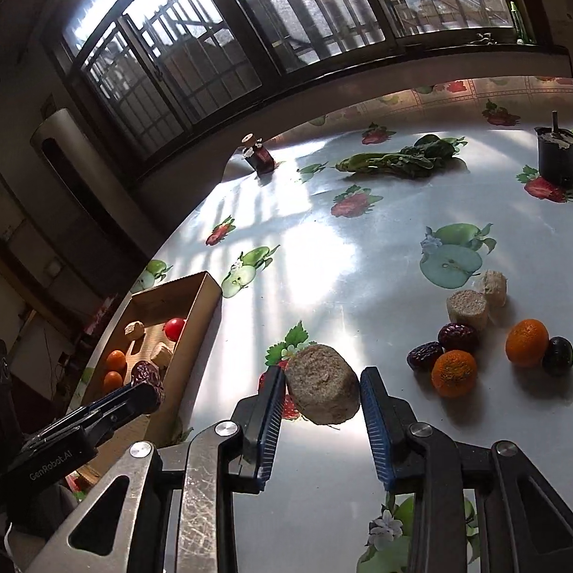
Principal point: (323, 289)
Operator: position of the beige round chunk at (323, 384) wrt camera, x right, y down, z forward, units m?
Robot: (0.001, 0.034, 0.112)
